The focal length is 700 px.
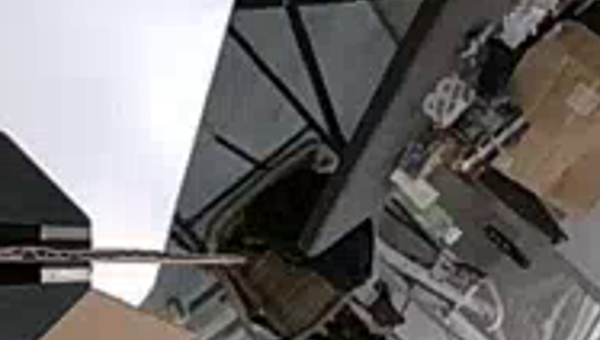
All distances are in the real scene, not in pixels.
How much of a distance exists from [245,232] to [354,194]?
809 mm

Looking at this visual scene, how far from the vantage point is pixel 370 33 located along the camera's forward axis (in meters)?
2.997

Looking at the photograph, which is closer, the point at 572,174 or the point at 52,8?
the point at 52,8

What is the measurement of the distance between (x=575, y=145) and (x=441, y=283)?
2.085 meters

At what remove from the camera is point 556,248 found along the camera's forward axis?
4433 millimetres

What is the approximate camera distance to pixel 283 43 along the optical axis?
251.2 cm

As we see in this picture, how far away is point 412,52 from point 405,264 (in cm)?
262.0

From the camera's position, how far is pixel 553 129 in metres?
1.561

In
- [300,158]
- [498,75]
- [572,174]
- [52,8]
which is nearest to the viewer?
[52,8]

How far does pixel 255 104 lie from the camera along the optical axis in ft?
8.562

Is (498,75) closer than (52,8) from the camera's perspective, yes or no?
No

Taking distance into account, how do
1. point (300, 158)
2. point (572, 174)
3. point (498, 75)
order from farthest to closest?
point (300, 158) → point (572, 174) → point (498, 75)

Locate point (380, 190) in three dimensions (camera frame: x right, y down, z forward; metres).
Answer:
(0.176, 0.047, 1.497)

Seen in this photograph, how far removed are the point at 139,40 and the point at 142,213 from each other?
188 mm

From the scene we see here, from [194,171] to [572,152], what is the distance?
145.2cm

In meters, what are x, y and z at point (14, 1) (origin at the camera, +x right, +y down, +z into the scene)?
(-0.121, -0.071, 0.322)

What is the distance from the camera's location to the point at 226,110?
98.25 inches

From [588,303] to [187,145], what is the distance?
4.532m

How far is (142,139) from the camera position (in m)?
0.481

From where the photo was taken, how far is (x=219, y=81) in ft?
7.701

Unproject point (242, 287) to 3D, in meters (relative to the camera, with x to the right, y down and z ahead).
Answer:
(-0.169, 0.355, 2.092)

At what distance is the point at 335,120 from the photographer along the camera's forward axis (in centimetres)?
141.7
